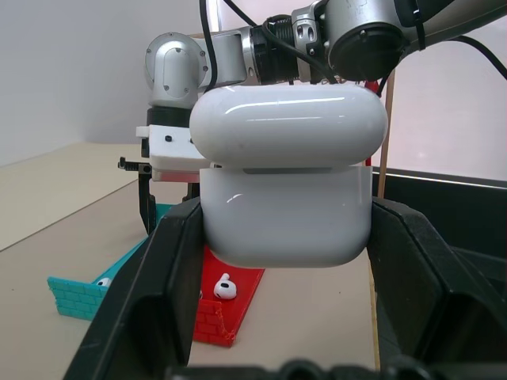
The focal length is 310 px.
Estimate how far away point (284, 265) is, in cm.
8.9
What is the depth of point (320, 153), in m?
0.077
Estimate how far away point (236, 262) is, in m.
0.090
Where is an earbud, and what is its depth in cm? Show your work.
Position in the image: (224, 290)
Edges: (215, 286), (235, 286)
Apparent size = 235 - 215 = 20 px
Actual size ≈ 1.6 cm
Distance from the camera = focal length · actual size / apparent size = 310 · 1.6 / 20 = 24.8 cm
